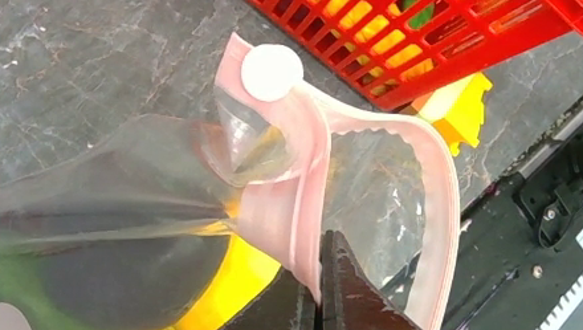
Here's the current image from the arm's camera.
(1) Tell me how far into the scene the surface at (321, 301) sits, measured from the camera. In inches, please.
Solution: Roughly 4.1 in.
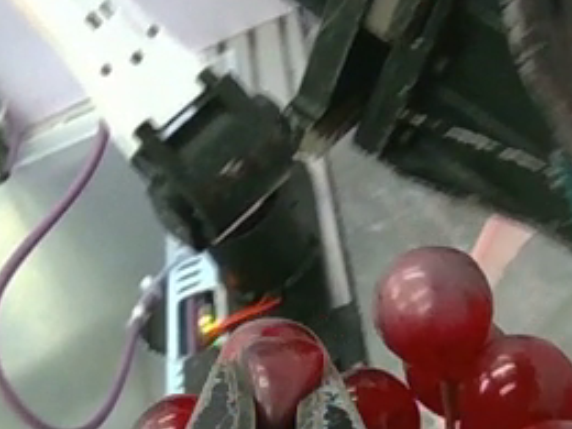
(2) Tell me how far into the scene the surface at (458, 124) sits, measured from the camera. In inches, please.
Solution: Roughly 10.8 in.
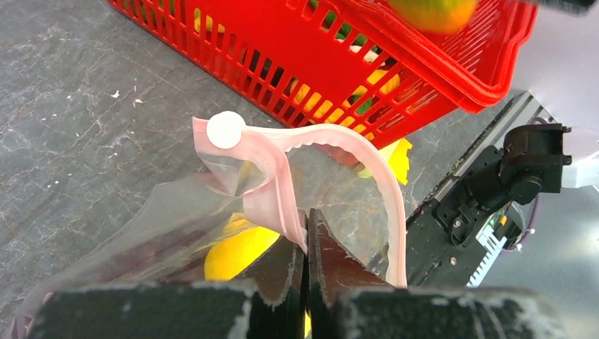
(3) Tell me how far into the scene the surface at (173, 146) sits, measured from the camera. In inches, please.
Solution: Roughly 16.4 in.
